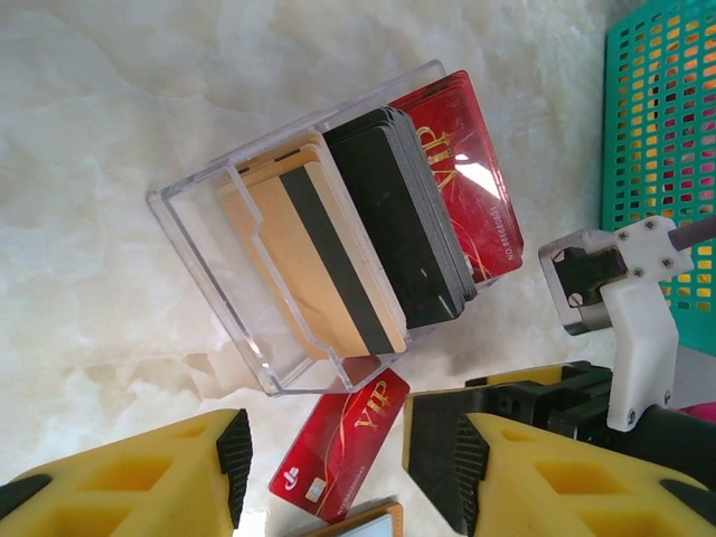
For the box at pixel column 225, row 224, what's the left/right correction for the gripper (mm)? Left by 57 mm.
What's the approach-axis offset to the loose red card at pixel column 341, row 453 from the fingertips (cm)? 9.8 cm.
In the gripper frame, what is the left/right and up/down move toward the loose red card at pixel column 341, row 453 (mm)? Left by 6 mm and down by 117 mm.
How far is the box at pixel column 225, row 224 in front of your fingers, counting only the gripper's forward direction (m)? 0.113 m.
